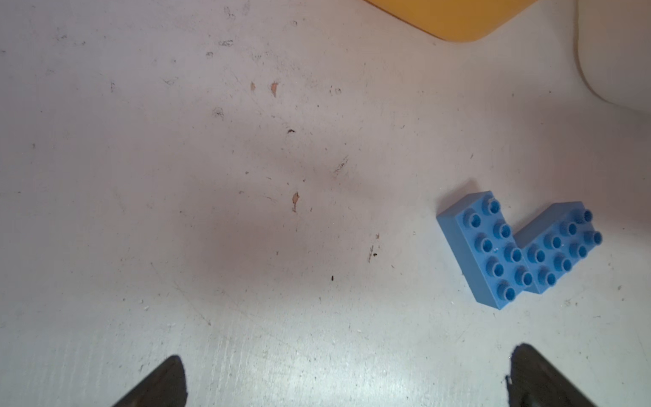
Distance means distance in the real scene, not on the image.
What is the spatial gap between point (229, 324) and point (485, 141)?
0.203 metres

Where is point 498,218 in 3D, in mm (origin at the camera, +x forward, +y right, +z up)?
(182, 110, -9)

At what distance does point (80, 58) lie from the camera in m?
0.148

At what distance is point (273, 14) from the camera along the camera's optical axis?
0.175 m

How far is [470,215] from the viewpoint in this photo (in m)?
0.172

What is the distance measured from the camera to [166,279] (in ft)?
0.493

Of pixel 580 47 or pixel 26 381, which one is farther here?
pixel 580 47

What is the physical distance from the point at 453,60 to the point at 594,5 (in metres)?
0.118

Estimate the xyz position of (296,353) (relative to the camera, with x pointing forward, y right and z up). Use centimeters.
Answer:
(16.4, -1.7, -8.2)

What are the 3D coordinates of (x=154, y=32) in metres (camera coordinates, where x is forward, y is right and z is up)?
(0.158, -0.093, 0.087)

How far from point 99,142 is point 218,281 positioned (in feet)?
0.298

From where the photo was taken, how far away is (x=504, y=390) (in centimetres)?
19.6

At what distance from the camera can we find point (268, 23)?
0.569 feet

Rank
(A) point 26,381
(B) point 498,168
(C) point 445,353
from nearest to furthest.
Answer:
(A) point 26,381
(C) point 445,353
(B) point 498,168

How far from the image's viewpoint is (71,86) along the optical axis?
14.6cm

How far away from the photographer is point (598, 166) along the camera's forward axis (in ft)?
0.762

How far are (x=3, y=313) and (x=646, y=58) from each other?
39.0 cm

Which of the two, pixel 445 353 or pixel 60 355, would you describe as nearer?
pixel 60 355

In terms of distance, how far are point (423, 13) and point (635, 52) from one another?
0.147 meters

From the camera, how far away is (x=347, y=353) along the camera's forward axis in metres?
0.171

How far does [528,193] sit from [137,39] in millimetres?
269

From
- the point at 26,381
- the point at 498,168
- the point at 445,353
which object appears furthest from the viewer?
the point at 498,168
